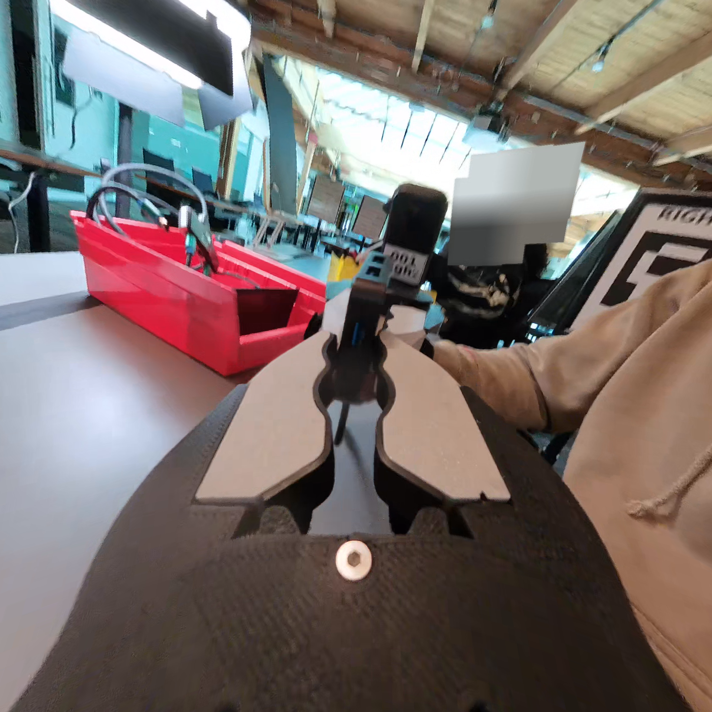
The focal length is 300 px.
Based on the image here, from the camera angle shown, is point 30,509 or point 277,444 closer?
point 277,444

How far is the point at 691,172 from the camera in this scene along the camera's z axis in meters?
4.335

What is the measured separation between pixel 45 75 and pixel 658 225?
6.177 metres

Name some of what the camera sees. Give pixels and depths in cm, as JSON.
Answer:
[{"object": "black switch", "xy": [356, 320], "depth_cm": 11.8}, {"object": "grey table", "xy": [77, 385], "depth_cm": 25.7}, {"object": "red bin", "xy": [173, 308], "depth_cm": 33.6}]

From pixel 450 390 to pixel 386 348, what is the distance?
0.030 meters

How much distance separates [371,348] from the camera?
0.408 ft

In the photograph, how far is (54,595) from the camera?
0.450 feet

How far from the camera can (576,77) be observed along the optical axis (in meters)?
3.590

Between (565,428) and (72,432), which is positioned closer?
(72,432)

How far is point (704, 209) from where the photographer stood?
514 mm

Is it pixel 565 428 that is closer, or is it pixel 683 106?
pixel 565 428

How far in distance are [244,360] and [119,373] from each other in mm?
113

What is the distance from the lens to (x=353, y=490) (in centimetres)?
25.0

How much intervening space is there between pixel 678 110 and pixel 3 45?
7.754 meters

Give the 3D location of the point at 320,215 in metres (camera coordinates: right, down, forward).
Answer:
(-0.294, -1.166, 2.480)

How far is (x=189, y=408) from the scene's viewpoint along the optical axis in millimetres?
275

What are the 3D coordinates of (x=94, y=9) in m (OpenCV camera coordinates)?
(-0.285, -0.379, 0.326)

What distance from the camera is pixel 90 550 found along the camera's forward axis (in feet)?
0.511
